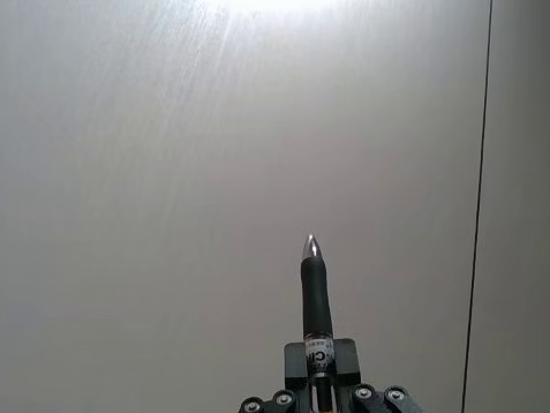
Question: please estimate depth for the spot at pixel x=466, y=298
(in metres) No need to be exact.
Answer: About 0.57 m.

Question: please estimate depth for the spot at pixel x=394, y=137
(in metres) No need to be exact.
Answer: About 0.58 m.

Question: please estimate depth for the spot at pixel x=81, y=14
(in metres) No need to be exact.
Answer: About 0.42 m.

